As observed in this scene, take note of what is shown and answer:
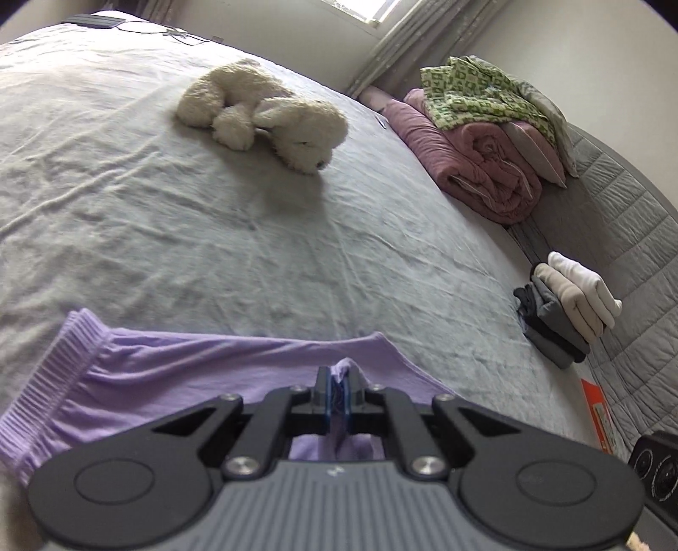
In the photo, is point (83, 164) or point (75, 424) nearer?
point (75, 424)

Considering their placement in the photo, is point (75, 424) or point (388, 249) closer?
point (75, 424)

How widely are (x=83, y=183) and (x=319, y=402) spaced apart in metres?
0.305

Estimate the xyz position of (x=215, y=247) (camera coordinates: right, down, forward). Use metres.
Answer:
(-0.110, -0.047, 0.277)

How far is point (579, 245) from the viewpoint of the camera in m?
0.912

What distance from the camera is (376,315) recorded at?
0.345 m

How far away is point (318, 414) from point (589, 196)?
4.615ft

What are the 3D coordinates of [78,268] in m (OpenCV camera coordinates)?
(-0.191, -0.022, 0.178)

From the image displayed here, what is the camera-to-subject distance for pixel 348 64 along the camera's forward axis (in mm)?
1877

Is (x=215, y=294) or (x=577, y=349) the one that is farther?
(x=577, y=349)

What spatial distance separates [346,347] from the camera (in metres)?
0.271

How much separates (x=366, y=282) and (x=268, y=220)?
0.443 feet

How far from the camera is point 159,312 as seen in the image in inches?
8.05

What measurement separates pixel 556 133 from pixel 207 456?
1326mm

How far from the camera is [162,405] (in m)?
0.162

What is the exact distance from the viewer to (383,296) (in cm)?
37.2

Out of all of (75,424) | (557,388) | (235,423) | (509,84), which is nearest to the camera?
(235,423)

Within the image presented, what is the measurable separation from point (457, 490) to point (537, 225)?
1349mm

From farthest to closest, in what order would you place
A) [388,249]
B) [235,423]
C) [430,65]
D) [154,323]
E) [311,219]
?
[430,65] > [388,249] > [311,219] > [154,323] > [235,423]

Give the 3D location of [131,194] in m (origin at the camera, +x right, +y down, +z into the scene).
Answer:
(-0.199, -0.102, 0.251)

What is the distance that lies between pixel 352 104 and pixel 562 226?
3.281 feet

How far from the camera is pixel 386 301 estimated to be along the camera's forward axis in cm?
37.0

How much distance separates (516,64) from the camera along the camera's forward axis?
139.7 centimetres
